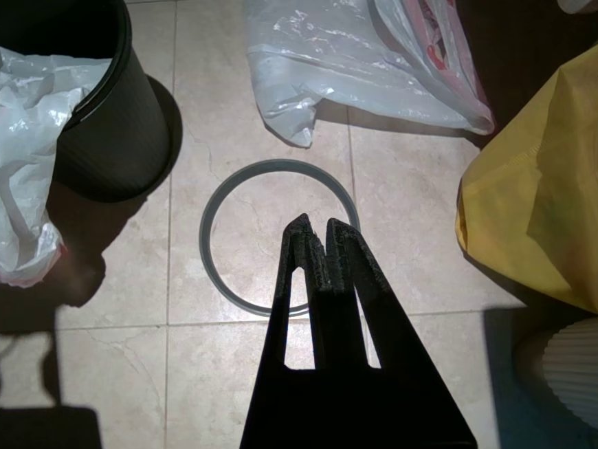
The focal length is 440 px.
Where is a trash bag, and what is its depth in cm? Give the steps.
Position in the image: (374, 56)
Endpoints: (251, 75), (471, 59)
Size in pixels = √((471 − 251)² + (75 − 59)²) = 221 px
Physical size ≈ 34.0 cm
Distance from the camera = focal length × physical size ÷ size in pixels = 440 × 34.0 ÷ 221 = 67.7 cm
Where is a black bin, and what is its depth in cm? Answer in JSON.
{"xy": [112, 148], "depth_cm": 56.7}
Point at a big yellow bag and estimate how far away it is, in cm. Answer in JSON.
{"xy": [555, 227], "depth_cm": 52.7}
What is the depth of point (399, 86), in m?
0.684
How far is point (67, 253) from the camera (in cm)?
69.7
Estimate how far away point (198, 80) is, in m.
0.752
